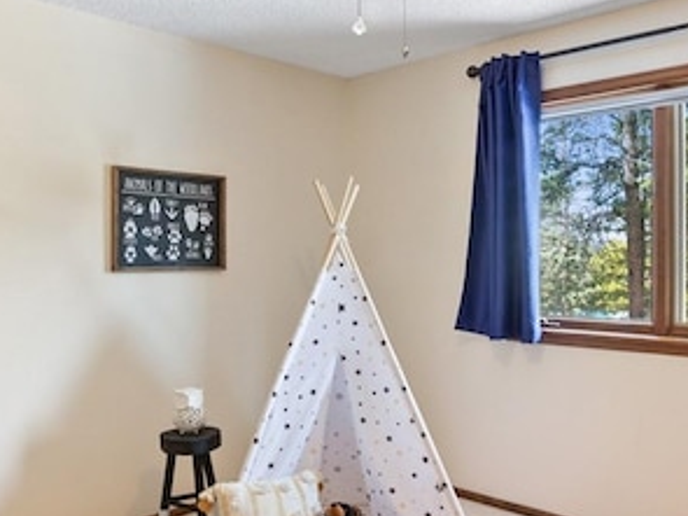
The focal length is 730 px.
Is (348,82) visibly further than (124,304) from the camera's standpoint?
Yes

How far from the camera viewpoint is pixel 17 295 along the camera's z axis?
3156mm

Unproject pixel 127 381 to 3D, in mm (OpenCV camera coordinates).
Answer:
(-1045, 599, 3521)

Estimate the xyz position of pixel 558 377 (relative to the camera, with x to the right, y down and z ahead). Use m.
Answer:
(1.05, 0.58, 3.50)

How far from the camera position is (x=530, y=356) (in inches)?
142

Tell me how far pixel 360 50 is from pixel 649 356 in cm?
214

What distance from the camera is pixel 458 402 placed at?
3942mm

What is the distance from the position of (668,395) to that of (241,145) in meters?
2.47

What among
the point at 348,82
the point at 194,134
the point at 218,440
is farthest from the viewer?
the point at 348,82

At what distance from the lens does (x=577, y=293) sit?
11.7ft

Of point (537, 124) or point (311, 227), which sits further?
point (311, 227)

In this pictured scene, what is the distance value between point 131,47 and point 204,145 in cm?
59

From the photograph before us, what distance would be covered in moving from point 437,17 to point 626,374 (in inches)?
73.4

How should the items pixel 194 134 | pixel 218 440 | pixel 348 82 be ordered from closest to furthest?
1. pixel 218 440
2. pixel 194 134
3. pixel 348 82

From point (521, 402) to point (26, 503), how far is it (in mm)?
2350

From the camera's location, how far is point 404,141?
4.22 m

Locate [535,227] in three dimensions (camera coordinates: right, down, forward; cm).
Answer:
(93, -14, 349)

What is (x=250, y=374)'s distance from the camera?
13.3 ft

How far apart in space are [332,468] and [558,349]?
1.23 meters

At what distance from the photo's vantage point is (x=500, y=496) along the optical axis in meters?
3.74

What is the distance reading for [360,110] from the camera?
4504mm

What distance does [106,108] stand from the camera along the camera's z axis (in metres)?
3.45
